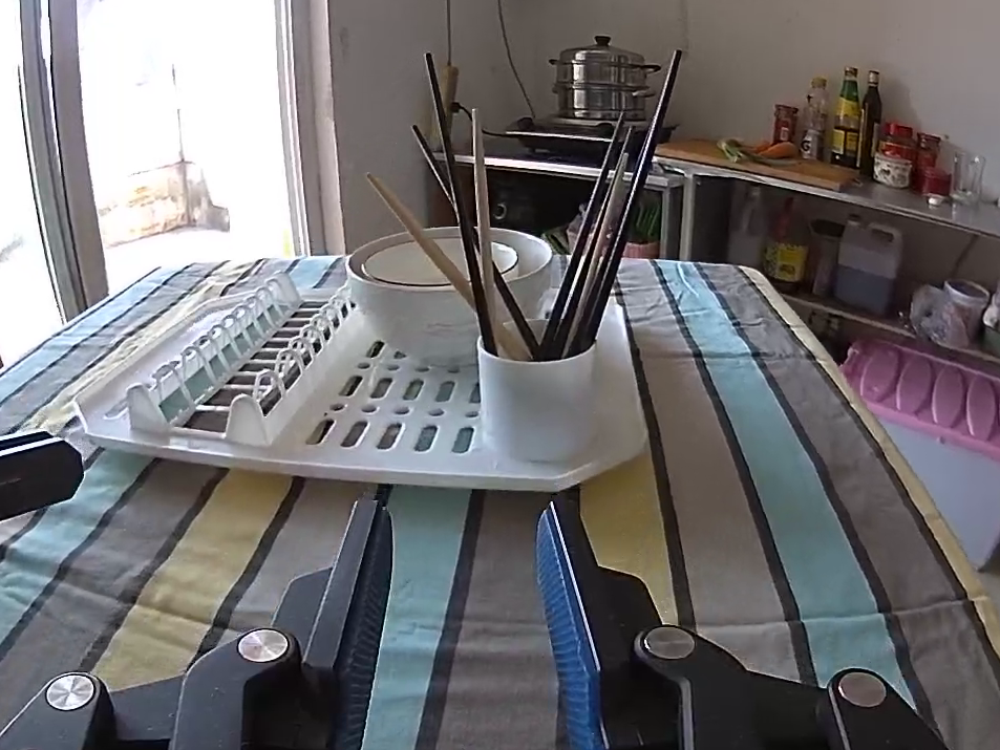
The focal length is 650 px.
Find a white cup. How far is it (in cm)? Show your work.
Location: (536, 406)
Edges: (481, 402), (594, 402)
Apparent size = 594 - 481 = 113 px
Physical size ≈ 6.4 cm
Distance from the camera = focal length · physical size / apparent size = 650 · 6.4 / 113 = 36.8 cm
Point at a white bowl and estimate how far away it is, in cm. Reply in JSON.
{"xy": [420, 316], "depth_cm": 43.6}
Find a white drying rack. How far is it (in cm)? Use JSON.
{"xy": [356, 415], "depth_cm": 42.4}
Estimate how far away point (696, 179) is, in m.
1.328
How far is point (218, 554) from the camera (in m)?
0.310
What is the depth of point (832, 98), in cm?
137.1
